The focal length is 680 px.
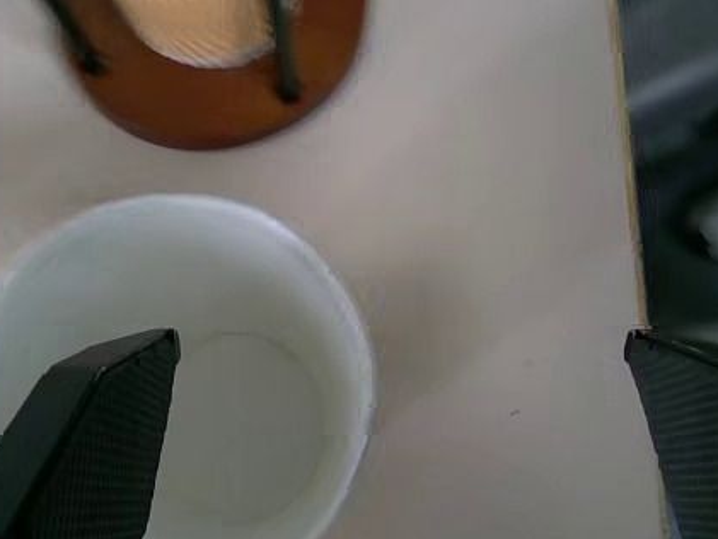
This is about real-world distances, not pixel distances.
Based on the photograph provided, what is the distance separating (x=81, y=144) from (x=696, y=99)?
0.36m

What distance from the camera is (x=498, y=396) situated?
0.19m

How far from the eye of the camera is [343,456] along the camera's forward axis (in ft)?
0.40

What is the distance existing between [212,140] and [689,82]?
12.52 inches

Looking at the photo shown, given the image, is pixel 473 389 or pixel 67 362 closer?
pixel 67 362

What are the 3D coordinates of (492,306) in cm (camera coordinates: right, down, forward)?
(3.9, 1.1, 20.1)

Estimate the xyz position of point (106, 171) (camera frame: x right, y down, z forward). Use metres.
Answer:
(-0.080, -0.031, 0.211)

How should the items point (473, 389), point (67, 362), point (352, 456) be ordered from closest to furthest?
1. point (67, 362)
2. point (352, 456)
3. point (473, 389)

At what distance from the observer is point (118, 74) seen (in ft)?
0.69

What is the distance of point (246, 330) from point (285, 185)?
0.161 feet

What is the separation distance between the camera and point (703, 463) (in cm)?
8.4

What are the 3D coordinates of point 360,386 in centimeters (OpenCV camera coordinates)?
(0.0, 2.1, 11.7)

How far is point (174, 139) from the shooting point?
20.6 centimetres

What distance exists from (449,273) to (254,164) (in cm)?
6.9

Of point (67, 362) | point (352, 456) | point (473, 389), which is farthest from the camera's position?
point (473, 389)

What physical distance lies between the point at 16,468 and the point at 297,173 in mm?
158

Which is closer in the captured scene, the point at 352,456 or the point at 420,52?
the point at 352,456

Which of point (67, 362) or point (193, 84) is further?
point (193, 84)

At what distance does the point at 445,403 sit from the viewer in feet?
0.63

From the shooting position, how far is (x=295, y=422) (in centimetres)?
18.6

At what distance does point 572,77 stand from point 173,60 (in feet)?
0.42

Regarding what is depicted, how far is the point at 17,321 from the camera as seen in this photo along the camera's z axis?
12.3 cm

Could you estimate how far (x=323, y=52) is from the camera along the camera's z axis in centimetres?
21.2
